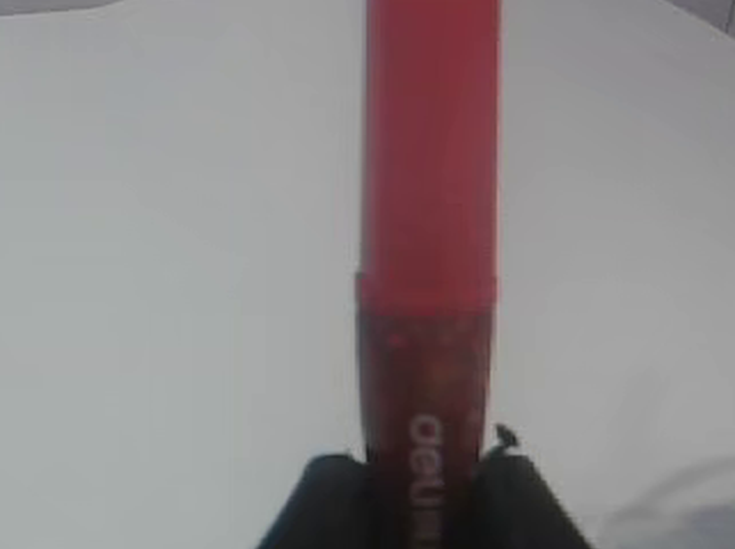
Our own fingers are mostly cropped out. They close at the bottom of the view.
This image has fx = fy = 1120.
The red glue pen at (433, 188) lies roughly 41 millimeters from the fingertips.
